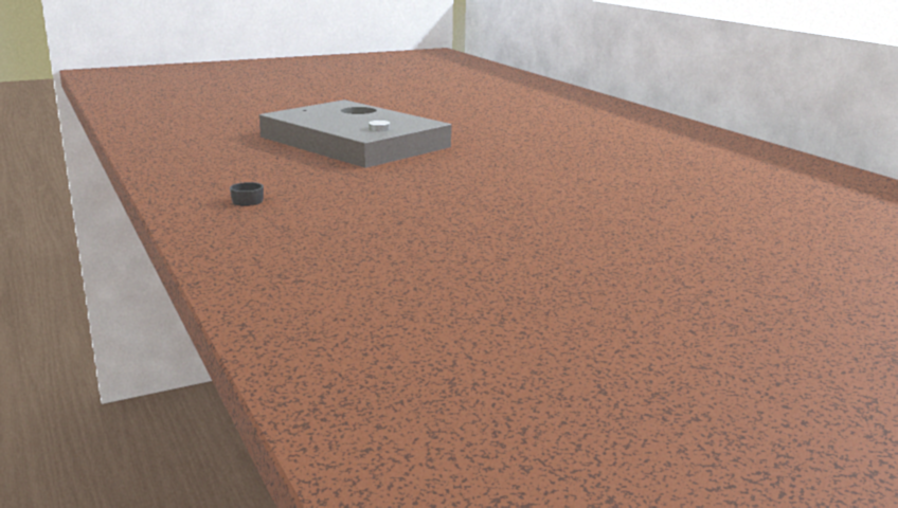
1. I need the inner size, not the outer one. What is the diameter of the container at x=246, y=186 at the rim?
28 mm
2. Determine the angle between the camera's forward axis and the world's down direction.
69°
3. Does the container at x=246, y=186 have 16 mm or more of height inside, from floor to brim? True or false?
false
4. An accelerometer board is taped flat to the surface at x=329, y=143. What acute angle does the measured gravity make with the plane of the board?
0°
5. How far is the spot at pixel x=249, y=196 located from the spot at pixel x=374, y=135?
195 mm
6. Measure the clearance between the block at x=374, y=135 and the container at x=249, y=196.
141 mm
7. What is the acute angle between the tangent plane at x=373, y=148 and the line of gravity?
0°
